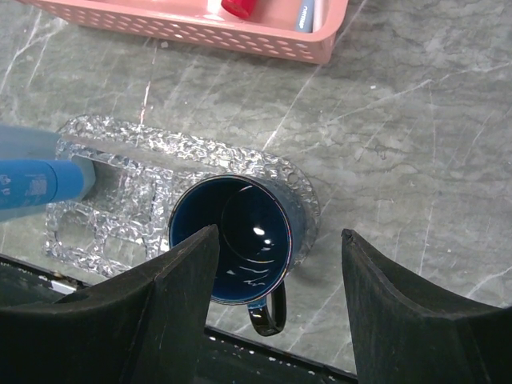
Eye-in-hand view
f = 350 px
I'd like the distance from the camera to the tray at (x=106, y=230).
A. 10 inches B. 7 inches
A.
Does the tray at (x=106, y=230) lie left or right of the jaws?
A. left B. right
A.
Along the approach axis only, how far from the fingertips to the pink basket at (x=194, y=22)?
A. 4 inches B. 9 inches C. 6 inches D. 13 inches
C.
How far off is the dark blue mug at (x=253, y=207) from the hand's fingertips?
A. 6 inches B. 4 inches
A.
